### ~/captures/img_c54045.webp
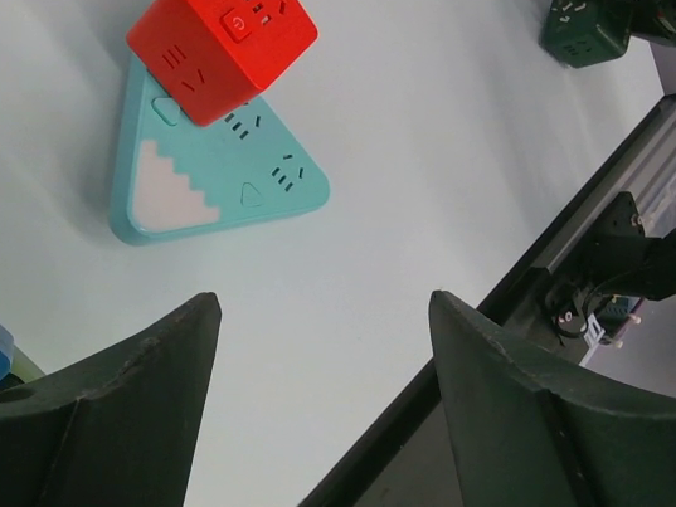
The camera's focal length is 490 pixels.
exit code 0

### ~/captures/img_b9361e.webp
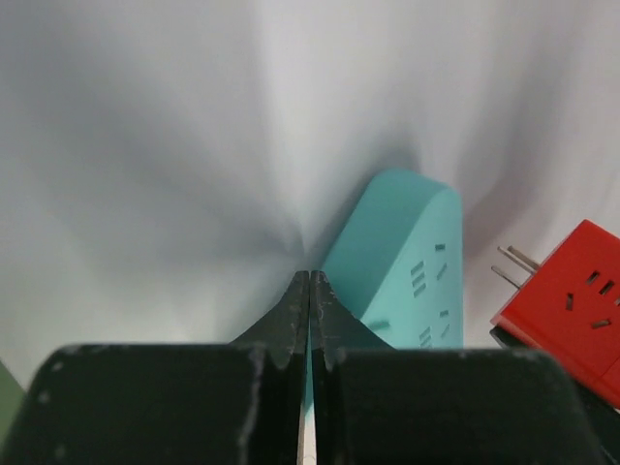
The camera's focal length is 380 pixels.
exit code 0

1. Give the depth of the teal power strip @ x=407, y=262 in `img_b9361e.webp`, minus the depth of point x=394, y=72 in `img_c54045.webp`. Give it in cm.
-24.7 centimeters.
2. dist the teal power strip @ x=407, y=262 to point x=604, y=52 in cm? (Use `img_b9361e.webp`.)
15.7 centimeters.
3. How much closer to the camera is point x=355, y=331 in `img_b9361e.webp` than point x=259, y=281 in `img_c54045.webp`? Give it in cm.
24.3 centimeters.
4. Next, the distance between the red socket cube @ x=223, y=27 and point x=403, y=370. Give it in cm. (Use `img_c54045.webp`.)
29.2 centimeters.
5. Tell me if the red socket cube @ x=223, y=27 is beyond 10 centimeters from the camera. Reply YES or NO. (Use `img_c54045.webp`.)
YES.
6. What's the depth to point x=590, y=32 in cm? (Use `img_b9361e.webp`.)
17.7 centimeters.
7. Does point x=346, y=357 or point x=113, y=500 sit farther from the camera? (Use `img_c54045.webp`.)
Point x=346, y=357.
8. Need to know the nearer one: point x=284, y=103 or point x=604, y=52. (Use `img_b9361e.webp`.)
Point x=284, y=103.
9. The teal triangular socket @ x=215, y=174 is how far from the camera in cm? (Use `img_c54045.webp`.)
27.2 centimeters.
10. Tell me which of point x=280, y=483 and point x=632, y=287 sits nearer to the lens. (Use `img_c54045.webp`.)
Point x=280, y=483.
